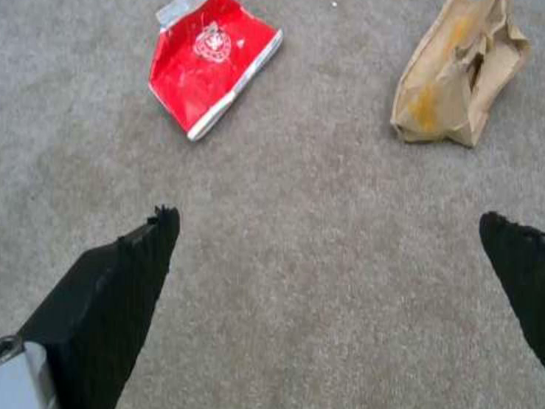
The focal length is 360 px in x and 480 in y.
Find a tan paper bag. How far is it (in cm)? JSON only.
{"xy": [456, 75], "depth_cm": 33.9}
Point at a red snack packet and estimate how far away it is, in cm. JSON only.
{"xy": [212, 55], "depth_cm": 39.0}
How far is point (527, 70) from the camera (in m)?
0.444
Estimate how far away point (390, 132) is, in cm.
39.1
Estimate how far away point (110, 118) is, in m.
0.395
